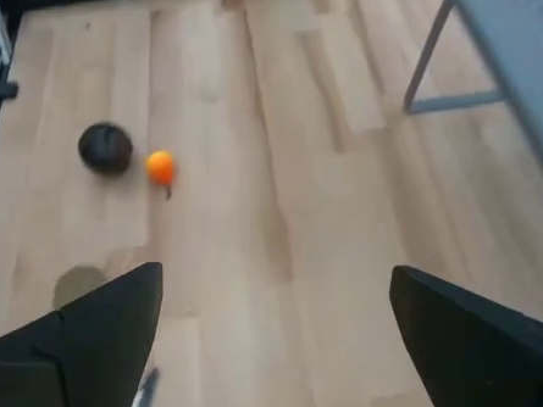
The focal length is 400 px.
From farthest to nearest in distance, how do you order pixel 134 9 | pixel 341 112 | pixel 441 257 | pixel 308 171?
1. pixel 134 9
2. pixel 341 112
3. pixel 308 171
4. pixel 441 257

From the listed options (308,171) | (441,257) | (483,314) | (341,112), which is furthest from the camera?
(341,112)

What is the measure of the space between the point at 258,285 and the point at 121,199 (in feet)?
0.586

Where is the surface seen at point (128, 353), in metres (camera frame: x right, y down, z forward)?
(-0.029, 0.031, 0.077)

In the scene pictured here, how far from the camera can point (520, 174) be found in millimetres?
422

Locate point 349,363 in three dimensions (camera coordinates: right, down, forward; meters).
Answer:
(0.066, 0.137, 0.338)

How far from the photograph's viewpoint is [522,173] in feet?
1.384

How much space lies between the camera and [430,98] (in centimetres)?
47.3

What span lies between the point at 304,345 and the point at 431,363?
0.268 meters

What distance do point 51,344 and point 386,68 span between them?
1.672 feet

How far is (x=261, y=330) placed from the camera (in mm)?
352

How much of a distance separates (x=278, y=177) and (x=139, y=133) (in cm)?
17.7

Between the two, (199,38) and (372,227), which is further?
(199,38)

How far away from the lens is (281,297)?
0.366m

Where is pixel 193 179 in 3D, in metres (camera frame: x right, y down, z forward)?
(-0.086, -0.026, 0.431)

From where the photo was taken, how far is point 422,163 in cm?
43.1

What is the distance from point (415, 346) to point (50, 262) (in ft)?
1.283

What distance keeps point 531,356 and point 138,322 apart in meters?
0.073

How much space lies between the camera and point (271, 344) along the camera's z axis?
34.6 cm

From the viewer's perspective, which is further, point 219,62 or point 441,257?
point 219,62

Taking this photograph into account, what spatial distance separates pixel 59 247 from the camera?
395mm

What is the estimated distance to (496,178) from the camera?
1.380 ft

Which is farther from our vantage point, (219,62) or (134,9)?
(134,9)
